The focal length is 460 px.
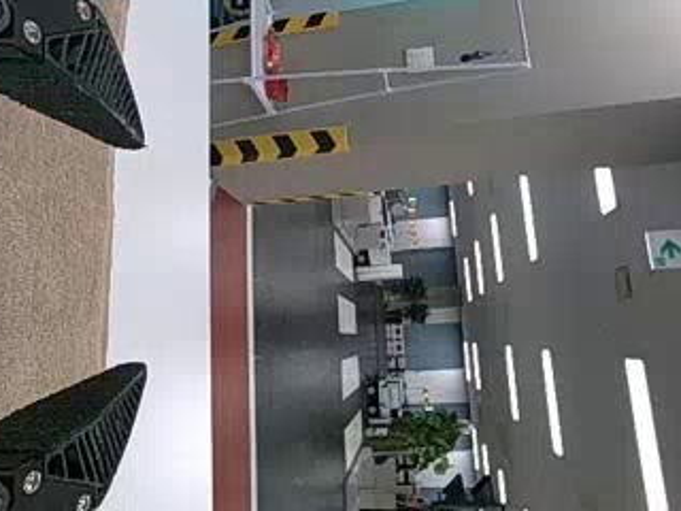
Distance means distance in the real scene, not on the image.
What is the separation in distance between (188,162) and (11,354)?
0.971 ft

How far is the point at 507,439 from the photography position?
348.74 inches

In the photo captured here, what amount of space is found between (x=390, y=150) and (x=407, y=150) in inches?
3.40

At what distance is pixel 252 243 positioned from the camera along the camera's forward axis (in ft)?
10.796

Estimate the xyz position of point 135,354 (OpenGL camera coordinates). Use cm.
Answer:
(-17.3, -8.3, -38.2)

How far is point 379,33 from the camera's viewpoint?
7.288ft

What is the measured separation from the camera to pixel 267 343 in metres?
3.449

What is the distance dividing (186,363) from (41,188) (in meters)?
0.242

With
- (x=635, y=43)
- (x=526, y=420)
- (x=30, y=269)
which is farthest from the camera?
(x=526, y=420)

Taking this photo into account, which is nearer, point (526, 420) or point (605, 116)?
point (605, 116)

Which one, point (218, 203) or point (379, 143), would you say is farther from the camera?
point (218, 203)

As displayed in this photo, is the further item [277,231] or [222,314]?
[277,231]

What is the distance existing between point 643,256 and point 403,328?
9.935 metres

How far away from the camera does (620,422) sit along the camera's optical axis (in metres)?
3.985

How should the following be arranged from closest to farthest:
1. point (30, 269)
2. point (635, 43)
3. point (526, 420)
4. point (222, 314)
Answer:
point (30, 269) → point (635, 43) → point (222, 314) → point (526, 420)

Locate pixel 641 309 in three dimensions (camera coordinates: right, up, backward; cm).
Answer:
(221.9, -40.1, -346.7)

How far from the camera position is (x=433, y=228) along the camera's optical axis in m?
13.500

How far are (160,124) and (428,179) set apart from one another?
2401mm

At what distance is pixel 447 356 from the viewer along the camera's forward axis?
42.211ft

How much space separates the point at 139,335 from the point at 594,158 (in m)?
2.696

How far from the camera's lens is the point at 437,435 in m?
8.680

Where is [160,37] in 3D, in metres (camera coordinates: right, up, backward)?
(-0.184, 0.223, -0.461)

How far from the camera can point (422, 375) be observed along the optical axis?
42.140 ft
